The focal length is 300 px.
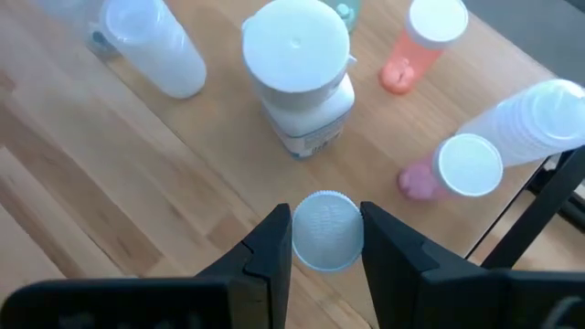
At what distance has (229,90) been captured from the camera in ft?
0.625

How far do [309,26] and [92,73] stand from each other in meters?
0.356

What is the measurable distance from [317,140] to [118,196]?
10.96 inches

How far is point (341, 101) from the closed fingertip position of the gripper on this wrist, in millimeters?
48

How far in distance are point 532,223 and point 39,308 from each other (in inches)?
7.04

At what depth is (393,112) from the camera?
187 millimetres

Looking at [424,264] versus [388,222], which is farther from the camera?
[388,222]

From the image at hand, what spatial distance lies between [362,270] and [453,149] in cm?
8.8

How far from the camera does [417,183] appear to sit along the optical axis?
0.546 feet

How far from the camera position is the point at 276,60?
0.106 meters

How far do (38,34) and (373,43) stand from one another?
0.414 metres

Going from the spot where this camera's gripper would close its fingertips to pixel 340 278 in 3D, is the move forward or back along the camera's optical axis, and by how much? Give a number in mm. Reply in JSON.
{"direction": "forward", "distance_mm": 61}

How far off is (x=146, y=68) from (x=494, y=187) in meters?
0.174

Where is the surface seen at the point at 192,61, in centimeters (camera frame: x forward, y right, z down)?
(16.9, -6.1, -6.0)

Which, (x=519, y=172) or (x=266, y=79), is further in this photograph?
(x=519, y=172)

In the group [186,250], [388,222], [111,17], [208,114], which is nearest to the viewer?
[388,222]

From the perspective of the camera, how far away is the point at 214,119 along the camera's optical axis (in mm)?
187

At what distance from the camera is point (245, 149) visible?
184mm

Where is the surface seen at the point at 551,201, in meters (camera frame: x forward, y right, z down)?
(0.143, 0.123, 0.018)

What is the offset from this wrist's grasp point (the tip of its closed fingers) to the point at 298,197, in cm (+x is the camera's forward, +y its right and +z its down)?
(6.9, -1.1, 0.1)

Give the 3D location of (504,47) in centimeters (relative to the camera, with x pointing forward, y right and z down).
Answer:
(19.4, 13.6, -7.8)

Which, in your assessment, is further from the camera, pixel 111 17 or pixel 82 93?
pixel 82 93

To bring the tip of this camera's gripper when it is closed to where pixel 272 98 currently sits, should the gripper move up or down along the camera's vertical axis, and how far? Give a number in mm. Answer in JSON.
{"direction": "up", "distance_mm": 44}

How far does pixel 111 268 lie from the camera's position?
313 mm

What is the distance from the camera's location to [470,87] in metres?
0.189

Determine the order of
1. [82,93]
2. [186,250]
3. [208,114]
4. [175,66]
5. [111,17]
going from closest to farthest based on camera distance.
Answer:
1. [111,17]
2. [175,66]
3. [208,114]
4. [186,250]
5. [82,93]

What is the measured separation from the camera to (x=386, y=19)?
0.198m
